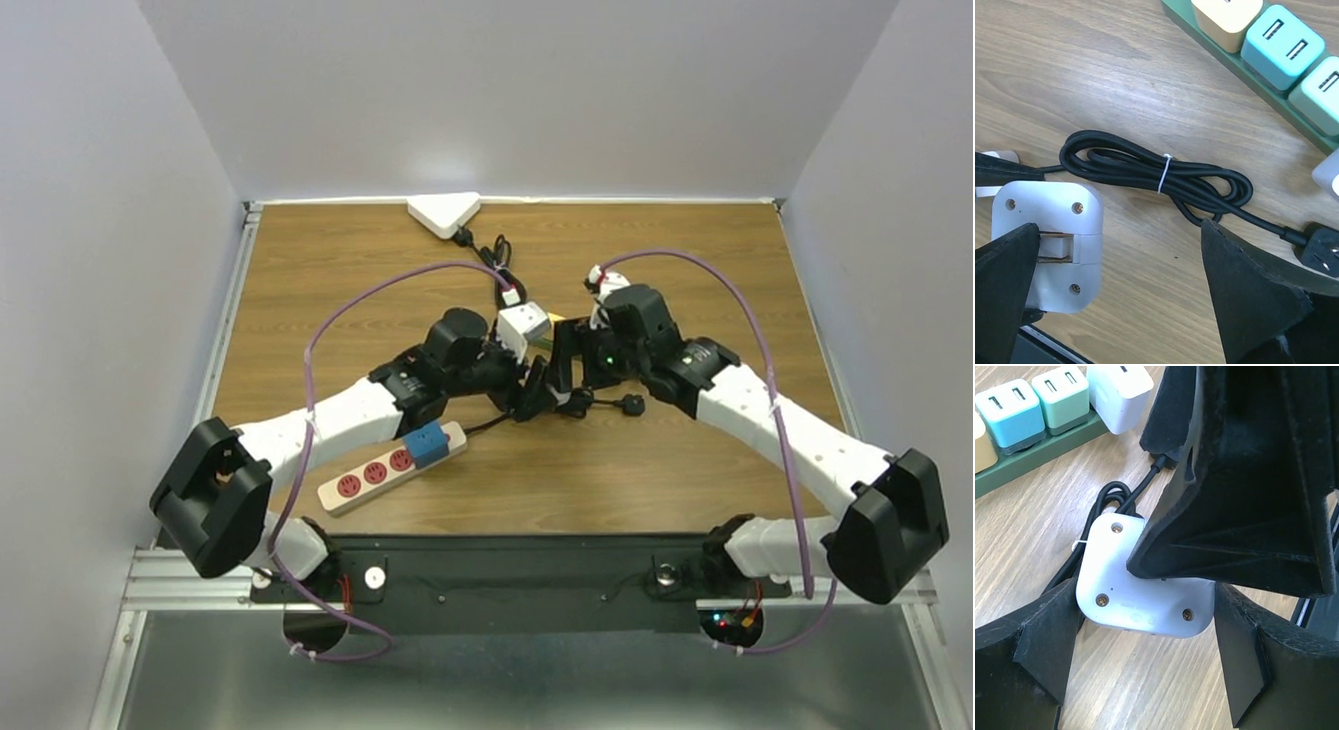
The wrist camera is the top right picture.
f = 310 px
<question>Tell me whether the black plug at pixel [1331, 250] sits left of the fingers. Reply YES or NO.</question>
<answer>NO.</answer>
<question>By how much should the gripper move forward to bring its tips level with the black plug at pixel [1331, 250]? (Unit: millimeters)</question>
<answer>30 mm.</answer>
